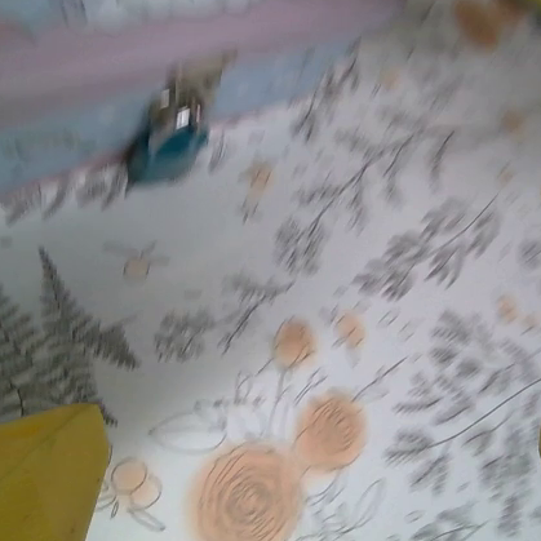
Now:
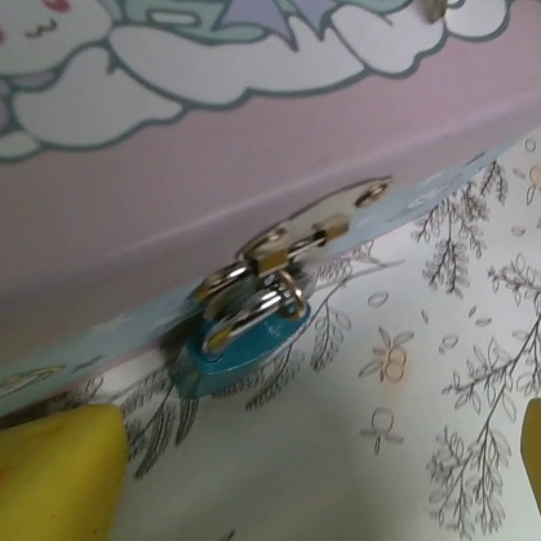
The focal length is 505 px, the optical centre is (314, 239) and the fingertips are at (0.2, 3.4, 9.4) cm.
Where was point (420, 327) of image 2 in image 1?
[282, 157]
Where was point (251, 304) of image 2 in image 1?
[174, 114]
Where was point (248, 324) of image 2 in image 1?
[172, 132]
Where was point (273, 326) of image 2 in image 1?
[186, 138]
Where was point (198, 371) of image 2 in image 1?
[144, 163]
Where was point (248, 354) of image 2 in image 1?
[172, 155]
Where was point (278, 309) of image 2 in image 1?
[188, 124]
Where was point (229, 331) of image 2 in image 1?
[162, 134]
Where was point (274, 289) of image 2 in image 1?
[185, 106]
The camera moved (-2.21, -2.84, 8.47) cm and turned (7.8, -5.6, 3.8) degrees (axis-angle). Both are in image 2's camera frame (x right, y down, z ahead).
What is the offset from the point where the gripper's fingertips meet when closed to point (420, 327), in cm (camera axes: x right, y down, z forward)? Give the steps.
Match in image 1: (282, 157)
Lens distortion: small
Without the rotation = (282, 157) rotated by (-7.8, 5.6, -3.8) degrees = (329, 227)
Parallax in y = 227 - 327 = -100 px
Pixels from centre = 227 - 239 = -12 px
Depth = (focal length * move down - pixels from centre * move ahead) / parallax = (505 * (-2.84) - (-12) * 8.47) / (-100) = (-1434.2 - (-101.64)) / (-100) = -1332.56 / (-100) = 13.3 cm
Right of the camera = (x - centre x) * depth / focal length = (420 - 314) * 13.3 / 505 = 2.8 cm
Down from the camera = (y - centre y) * depth / focal length = (327 - 239) * 13.3 / 505 = 2.3 cm
From the fingertips = (right, down, depth) - fingertips = (2.8, 2.3, 13.3) - (0.2, 3.4, 9.4) = (2.6, -1.1, 3.9) cm
Would closing now pinch that exact spot? no
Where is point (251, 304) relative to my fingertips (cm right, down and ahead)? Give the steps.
Match in image 1: (174, 114)
Lens distortion: small
Without the rotation = (174, 114) rotated by (-7.8, 5.6, -3.8) degrees = (223, 194)
Parallax in y = 194 - 304 = -110 px
Pixels from centre = 194 - 239 = -45 px
Depth = (focal length * move down - pixels from centre * move ahead) / parallax = (505 * (-2.84) - (-45) * 8.47) / (-110) = (-1434.2 - (-381.15)) / (-110) = -1053.05 / (-110) = 9.6 cm
Right of the camera = (x - centre x) * depth / focal length = (251 - 314) * 9.6 / 505 = -1.2 cm
Down from the camera = (y - centre y) * depth / focal length = (304 - 239) * 9.6 / 505 = 1.2 cm
From the fingertips = (right, down, depth) - fingertips = (-1.2, 1.2, 9.6) - (0.2, 3.4, 9.4) = (-1.4, -2.2, 0.2) cm
Would closing now pinch that exact spot? no
